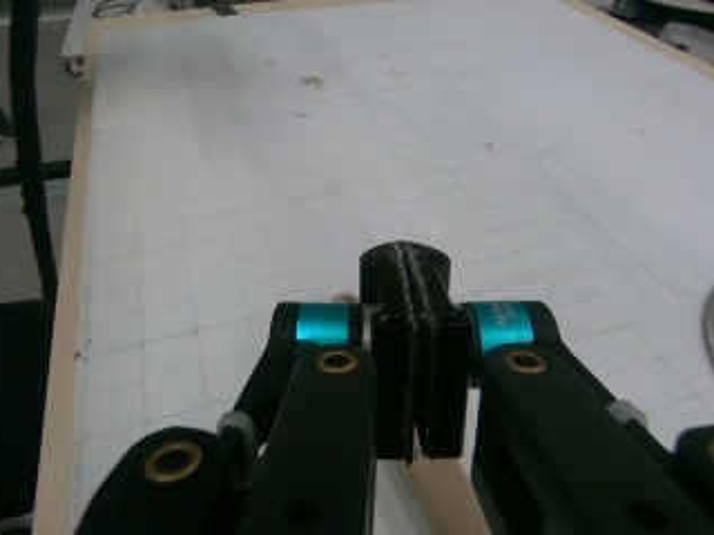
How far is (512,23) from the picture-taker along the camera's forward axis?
51.2 centimetres

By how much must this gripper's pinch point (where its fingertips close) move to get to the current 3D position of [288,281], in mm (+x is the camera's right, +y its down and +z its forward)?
(-40, 1, 125)

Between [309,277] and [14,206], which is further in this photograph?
[14,206]

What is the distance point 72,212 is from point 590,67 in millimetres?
429

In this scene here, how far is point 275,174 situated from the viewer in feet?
0.99

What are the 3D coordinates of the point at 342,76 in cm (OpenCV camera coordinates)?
(-1.2, -16.0, 40.6)

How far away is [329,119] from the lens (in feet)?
1.16

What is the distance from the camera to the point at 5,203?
4.104 ft

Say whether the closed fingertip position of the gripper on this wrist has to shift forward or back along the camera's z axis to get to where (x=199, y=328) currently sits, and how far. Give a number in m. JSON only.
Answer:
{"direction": "forward", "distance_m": 0.104}

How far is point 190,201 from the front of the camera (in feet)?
0.92

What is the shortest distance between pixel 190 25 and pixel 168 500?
0.53m

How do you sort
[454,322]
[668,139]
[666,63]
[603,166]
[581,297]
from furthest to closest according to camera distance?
[666,63], [668,139], [603,166], [581,297], [454,322]

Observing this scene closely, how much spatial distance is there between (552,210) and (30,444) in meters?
0.35

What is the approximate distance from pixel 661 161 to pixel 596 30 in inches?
10.02

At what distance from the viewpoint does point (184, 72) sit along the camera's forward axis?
1.329 ft

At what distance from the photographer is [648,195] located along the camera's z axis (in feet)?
0.98

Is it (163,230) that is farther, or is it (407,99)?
(407,99)

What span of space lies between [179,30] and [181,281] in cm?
35.0

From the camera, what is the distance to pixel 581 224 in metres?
0.28

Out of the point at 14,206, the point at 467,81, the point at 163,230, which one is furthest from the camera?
the point at 14,206

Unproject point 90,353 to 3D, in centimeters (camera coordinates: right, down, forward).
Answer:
(-11.5, 3.7, 20.6)

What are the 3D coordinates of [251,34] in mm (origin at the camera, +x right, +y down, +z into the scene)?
(-103, -227, 468)

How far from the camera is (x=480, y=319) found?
0.257 ft

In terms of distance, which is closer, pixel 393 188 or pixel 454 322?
pixel 454 322

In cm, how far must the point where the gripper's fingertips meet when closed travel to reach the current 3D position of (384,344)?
3.7

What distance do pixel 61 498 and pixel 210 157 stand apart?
0.21m

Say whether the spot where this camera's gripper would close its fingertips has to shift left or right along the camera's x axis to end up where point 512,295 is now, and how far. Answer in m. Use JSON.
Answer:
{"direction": "right", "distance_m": 0.068}
